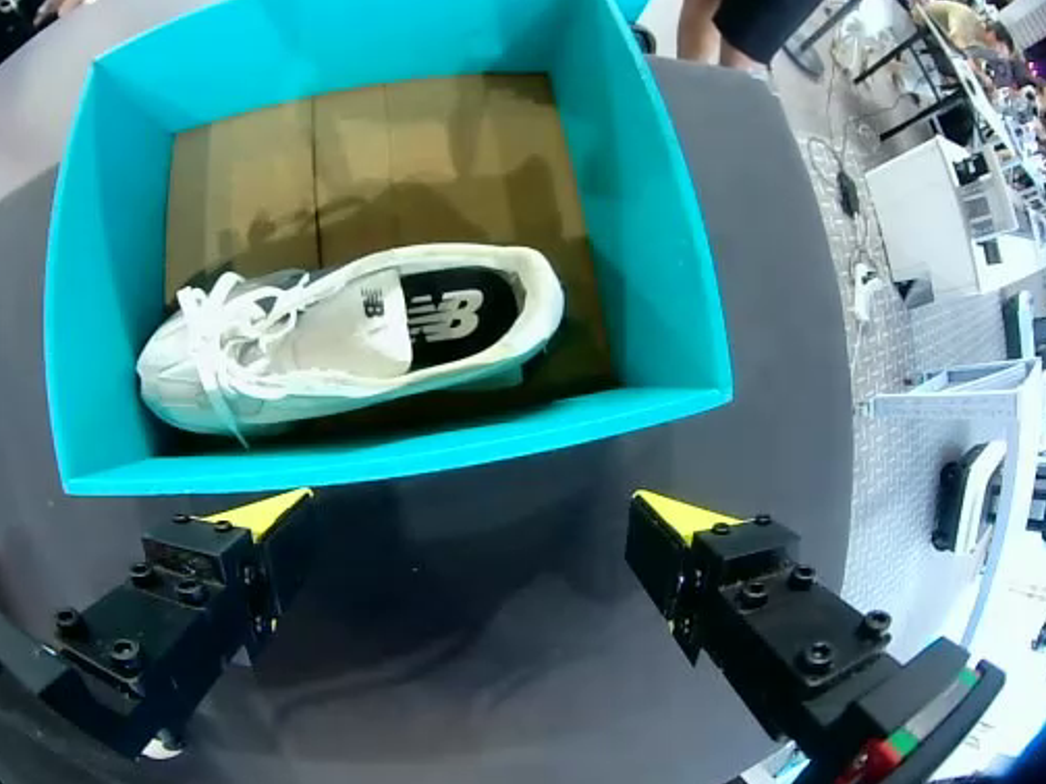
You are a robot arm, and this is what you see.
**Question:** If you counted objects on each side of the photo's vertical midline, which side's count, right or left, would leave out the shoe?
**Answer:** Right

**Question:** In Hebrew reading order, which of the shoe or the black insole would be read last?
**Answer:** The shoe

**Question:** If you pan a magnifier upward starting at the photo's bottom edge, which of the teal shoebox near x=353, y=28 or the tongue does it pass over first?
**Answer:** The tongue

